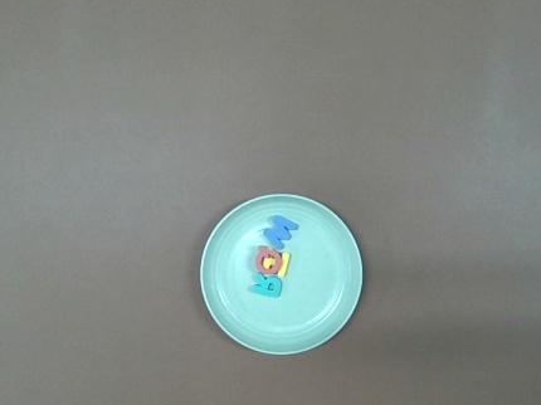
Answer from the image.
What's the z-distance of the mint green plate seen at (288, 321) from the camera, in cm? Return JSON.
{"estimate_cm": 62.6}
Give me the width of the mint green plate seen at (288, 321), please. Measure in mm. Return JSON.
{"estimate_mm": 198}
